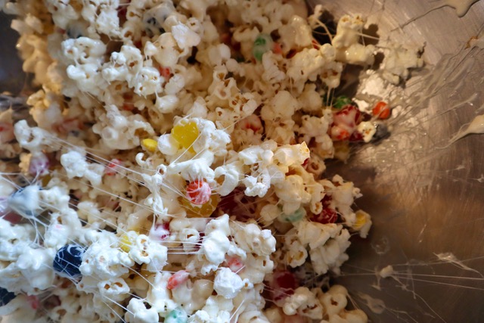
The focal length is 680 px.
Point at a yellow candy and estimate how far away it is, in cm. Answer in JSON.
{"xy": [200, 209], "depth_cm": 36.1}
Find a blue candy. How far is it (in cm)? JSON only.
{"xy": [69, 261], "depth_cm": 35.1}
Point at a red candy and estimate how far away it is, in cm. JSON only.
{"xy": [345, 122], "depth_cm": 38.7}
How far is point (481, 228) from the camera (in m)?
0.36
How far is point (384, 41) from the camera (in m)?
0.39
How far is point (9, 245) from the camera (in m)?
0.36
